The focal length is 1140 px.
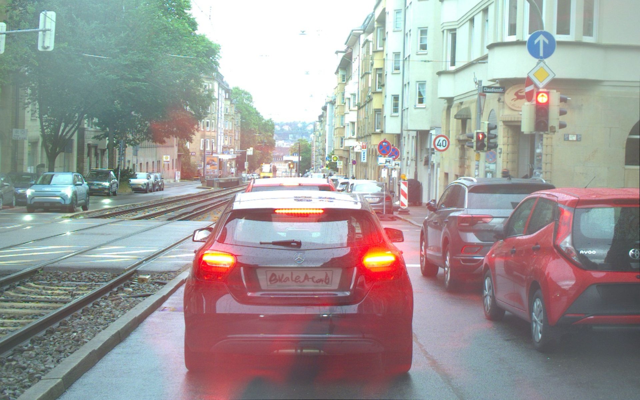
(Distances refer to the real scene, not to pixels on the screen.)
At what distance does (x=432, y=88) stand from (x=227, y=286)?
5054 centimetres

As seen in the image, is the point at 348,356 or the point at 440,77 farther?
the point at 440,77

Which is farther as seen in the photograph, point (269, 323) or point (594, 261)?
point (594, 261)

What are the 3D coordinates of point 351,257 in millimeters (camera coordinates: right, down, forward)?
(246, 449, 8421)

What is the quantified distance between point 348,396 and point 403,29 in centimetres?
6654

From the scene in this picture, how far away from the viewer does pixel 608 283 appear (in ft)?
32.2

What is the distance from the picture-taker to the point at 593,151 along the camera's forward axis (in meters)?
35.1

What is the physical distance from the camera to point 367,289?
845cm

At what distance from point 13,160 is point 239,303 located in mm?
58174

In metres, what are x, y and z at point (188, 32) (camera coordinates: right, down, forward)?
(-8.48, -10.64, 75.03)

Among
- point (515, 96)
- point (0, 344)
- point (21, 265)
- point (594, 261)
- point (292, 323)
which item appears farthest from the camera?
point (515, 96)

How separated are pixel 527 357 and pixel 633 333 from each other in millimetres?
960

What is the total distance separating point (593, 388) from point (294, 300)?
7.77 feet

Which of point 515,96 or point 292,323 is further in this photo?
point 515,96

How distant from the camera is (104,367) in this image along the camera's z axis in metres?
9.24

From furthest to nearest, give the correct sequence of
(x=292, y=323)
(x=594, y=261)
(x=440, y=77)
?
(x=440, y=77), (x=594, y=261), (x=292, y=323)

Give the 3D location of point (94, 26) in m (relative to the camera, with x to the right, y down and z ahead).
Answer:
(-10.72, -8.08, 54.72)

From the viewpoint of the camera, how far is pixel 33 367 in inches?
361

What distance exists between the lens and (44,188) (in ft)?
145

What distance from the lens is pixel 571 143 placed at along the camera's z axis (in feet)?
115

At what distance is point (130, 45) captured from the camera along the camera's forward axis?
187 ft

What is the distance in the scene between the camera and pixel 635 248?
986 cm

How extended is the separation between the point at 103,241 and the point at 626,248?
16.1 meters
